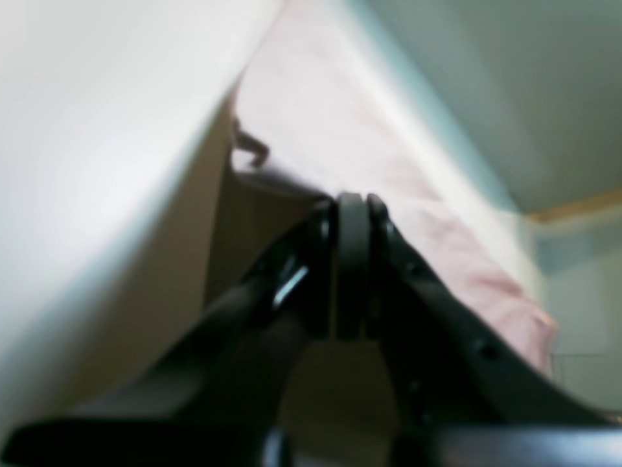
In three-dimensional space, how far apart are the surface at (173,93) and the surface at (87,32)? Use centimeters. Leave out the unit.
6.8
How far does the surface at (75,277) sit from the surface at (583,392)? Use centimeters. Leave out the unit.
76.9
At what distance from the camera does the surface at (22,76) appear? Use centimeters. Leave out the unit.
23.9
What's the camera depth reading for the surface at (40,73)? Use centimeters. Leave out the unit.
24.6
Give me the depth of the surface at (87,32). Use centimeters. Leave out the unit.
27.4
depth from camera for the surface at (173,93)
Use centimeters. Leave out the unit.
29.7
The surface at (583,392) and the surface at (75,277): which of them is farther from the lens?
surface at (583,392)
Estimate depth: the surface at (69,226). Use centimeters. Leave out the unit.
22.7
